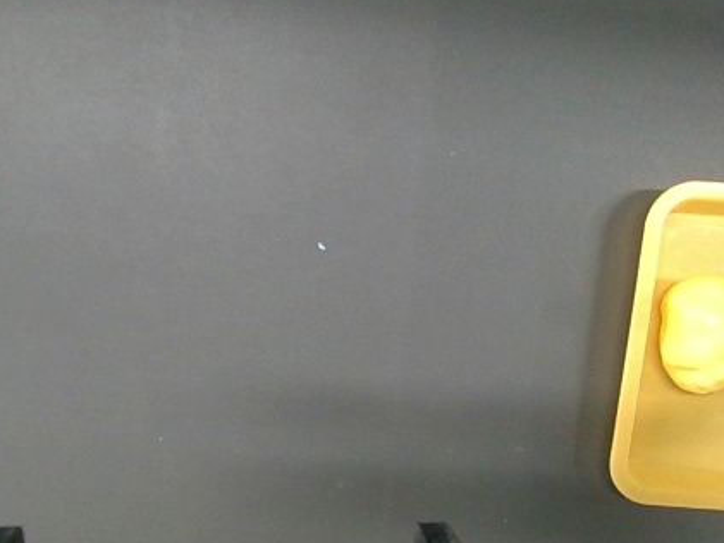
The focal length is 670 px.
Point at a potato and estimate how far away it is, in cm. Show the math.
Position in the image: (707, 335)
Endpoints: (708, 275), (708, 392)
Size in pixels = 392 - 275 = 117 px
Actual size: about 9.0 cm
Distance = focal length * actual size / size in pixels = 670 * 9.0 / 117 = 51.5 cm
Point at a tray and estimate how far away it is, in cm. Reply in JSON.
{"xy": [638, 447], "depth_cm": 55.8}
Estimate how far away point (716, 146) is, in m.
0.526
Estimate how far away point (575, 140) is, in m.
0.528
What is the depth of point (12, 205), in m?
0.547
